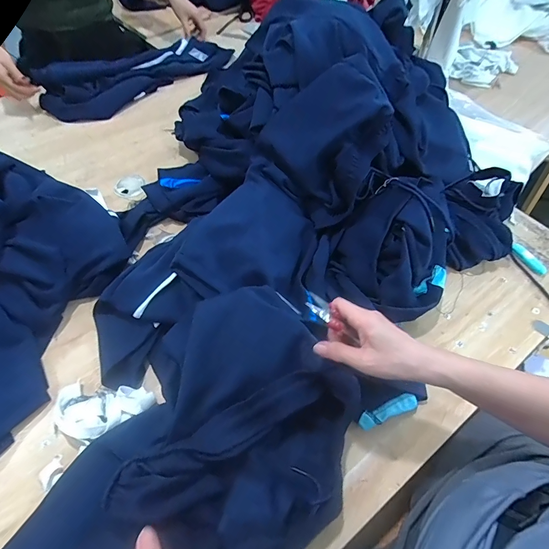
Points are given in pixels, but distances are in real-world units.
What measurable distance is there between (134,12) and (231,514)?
4.814ft

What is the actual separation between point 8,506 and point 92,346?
0.661 ft

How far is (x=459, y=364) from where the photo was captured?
0.340m

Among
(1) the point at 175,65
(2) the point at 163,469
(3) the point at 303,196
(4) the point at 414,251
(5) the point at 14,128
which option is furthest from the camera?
(1) the point at 175,65

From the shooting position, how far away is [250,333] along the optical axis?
1.519ft

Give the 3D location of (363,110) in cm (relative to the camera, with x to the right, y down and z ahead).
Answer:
(13.4, -24.8, 51.5)

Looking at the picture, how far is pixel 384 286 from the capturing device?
50.3 centimetres

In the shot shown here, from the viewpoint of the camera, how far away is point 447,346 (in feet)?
1.713

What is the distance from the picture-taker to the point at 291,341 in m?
0.458

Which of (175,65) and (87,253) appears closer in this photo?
(87,253)

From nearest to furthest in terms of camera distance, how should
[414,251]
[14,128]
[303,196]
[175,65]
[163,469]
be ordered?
[163,469], [414,251], [303,196], [14,128], [175,65]

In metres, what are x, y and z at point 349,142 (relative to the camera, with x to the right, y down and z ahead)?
(0.115, -0.203, 0.525)

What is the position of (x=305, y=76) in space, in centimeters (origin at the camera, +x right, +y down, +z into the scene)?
(5.1, -33.0, 56.8)

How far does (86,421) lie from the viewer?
1.410ft

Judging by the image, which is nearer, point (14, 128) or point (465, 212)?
point (465, 212)

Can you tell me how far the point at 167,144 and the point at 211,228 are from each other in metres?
0.336

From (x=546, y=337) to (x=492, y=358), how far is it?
0.102m

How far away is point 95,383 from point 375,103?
22.64 inches

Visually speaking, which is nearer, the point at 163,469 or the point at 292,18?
the point at 163,469

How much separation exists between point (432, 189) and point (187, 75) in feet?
2.363

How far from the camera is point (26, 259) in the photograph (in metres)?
0.496

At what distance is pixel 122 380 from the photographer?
1.582 feet

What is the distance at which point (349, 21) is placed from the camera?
57.7 centimetres
